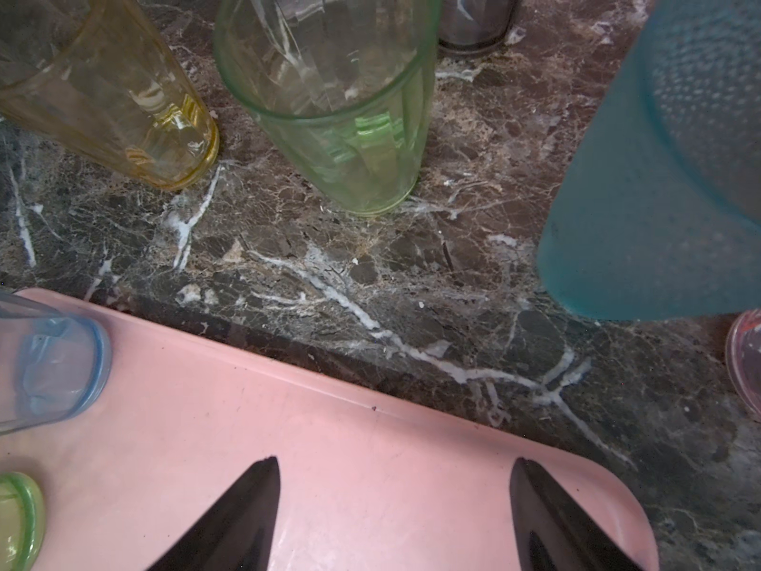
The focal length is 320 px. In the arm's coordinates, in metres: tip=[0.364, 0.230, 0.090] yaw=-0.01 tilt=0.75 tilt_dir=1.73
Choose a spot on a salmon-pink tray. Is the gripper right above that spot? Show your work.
Salmon-pink tray: pixel (394, 498)
Spot straight below the gripper: (410, 441)
Error right in the image ≈ -0.009 m
Error up in the image ≈ -0.024 m
Image right, in the arm's axes = (cos(yaw), sin(yaw)) = (cos(-0.01), sin(-0.01)) = (1.000, -0.010)
Image up, in the arm's axes = (-sin(yaw), cos(yaw)) = (0.010, 1.000)
Move = error right × image right + error up × image up = -0.009 × (1.000, -0.010) + (-0.024) × (0.010, 1.000) = (-0.009, -0.024) m
Target = tip + move = (0.364, 0.230) + (-0.009, -0.024) = (0.355, 0.206) m
Length of the move = √((-0.009)² + (-0.024)²) = 0.026 m
Lined up (within 0.02 m)? 0.026 ≥ 0.02, so no
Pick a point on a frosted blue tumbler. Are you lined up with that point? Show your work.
Frosted blue tumbler: pixel (23, 358)
Spot straight below the gripper: (410, 441)
Error right in the image ≈ -0.179 m
Error up in the image ≈ 0.038 m
Image right, in the arm's axes = (cos(yaw), sin(yaw)) = (cos(-0.01), sin(-0.01)) = (1.000, -0.010)
Image up, in the arm's axes = (-sin(yaw), cos(yaw)) = (0.010, 1.000)
Move = error right × image right + error up × image up = -0.179 × (1.000, -0.010) + 0.038 × (0.010, 1.000) = (-0.179, 0.040) m
Target = tip + move = (0.364, 0.230) + (-0.179, 0.040) = (0.185, 0.270) m
Length of the move = √((-0.179)² + 0.040²) = 0.183 m
Lined up (within 0.02 m)? 0.183 ≥ 0.02, so no
